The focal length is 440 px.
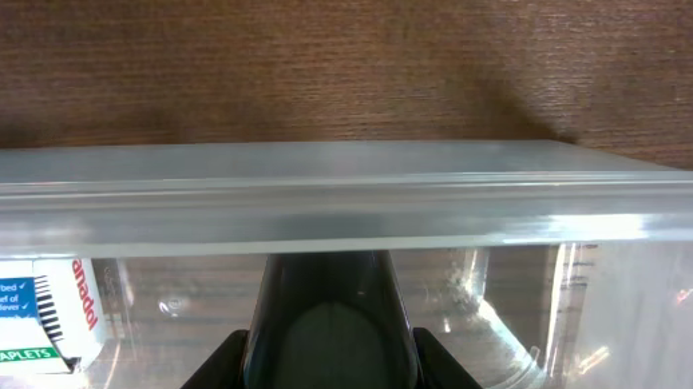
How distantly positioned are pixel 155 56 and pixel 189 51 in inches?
0.43

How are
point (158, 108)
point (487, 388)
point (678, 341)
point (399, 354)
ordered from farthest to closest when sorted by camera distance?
1. point (487, 388)
2. point (158, 108)
3. point (678, 341)
4. point (399, 354)

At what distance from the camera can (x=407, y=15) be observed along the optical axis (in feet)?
0.460

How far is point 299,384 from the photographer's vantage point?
0.067 meters

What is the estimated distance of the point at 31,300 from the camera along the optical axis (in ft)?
0.388

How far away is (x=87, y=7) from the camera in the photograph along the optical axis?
0.133m

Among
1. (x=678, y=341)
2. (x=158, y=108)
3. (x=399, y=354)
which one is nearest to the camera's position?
(x=399, y=354)

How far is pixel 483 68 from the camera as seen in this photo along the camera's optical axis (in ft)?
0.479

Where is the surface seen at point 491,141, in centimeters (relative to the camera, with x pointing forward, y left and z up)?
(15.1, -5.0, 1.8)

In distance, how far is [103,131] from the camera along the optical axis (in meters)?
0.143

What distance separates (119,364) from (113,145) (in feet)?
0.289

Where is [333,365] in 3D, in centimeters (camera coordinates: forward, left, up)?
(6.9, 0.2, -2.7)

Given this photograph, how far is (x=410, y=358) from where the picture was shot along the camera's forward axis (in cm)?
7.6

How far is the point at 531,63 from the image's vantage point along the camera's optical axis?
14.7 centimetres

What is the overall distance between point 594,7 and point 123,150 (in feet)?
0.531

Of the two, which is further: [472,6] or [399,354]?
[472,6]

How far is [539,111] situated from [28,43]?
17.0 centimetres

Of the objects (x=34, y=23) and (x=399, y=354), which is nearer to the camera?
(x=399, y=354)

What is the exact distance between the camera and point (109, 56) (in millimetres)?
137

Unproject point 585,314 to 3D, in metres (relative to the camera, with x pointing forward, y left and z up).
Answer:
(0.160, -0.088, -0.044)

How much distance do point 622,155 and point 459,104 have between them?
0.064 meters

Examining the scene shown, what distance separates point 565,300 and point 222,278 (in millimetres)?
134

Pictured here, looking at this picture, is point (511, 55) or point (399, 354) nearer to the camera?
point (399, 354)
